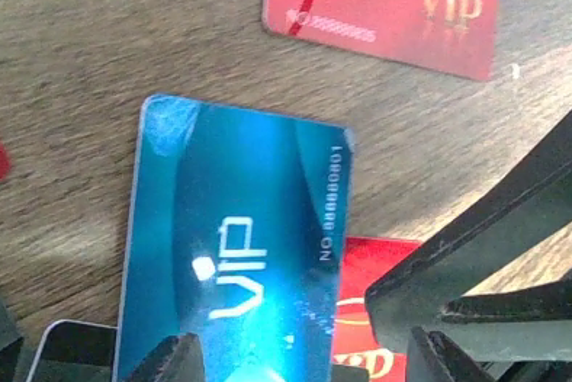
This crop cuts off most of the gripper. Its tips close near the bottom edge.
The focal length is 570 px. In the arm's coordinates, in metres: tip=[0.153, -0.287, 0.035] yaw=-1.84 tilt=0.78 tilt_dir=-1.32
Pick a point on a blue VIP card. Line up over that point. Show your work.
Blue VIP card: pixel (240, 198)
Spot straight below the gripper: (221, 325)
Gap right in the picture ≈ 0.005 m
Gap up in the picture ≈ 0.025 m
Picture right, in the arm's axes = (cos(yaw), sin(yaw)) = (cos(-1.84), sin(-1.84)) = (-0.266, -0.964)
Picture up, in the arm's axes = (-sin(yaw), cos(yaw)) = (0.964, -0.266)
Move = gap right * picture right + gap up * picture up = 0.005 * (-0.266, -0.964) + 0.025 * (0.964, -0.266) = (0.023, -0.011) m
Goal = tip + move = (0.153, -0.287) + (0.023, -0.011) = (0.176, -0.298) m
Distance to move = sqrt(0.023^2 + (-0.011)^2) = 0.025 m
Lined up before moving (within 0.02 m)? 0.025 >= 0.02, so no
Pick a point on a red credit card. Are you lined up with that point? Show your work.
Red credit card: pixel (372, 257)
Spot straight below the gripper: (221, 325)
Gap right in the picture ≈ 0.047 m
Gap up in the picture ≈ 0.006 m
Picture right, in the arm's axes = (cos(yaw), sin(yaw)) = (cos(-1.84), sin(-1.84)) = (-0.266, -0.964)
Picture up, in the arm's axes = (-sin(yaw), cos(yaw)) = (0.964, -0.266)
Move = gap right * picture right + gap up * picture up = 0.047 * (-0.266, -0.964) + 0.006 * (0.964, -0.266) = (-0.007, -0.047) m
Goal = tip + move = (0.153, -0.287) + (-0.007, -0.047) = (0.146, -0.334) m
Distance to move = sqrt((-0.007)^2 + (-0.047)^2) = 0.048 m
Lined up (within 0.02 m)? 0.048 >= 0.02, so no
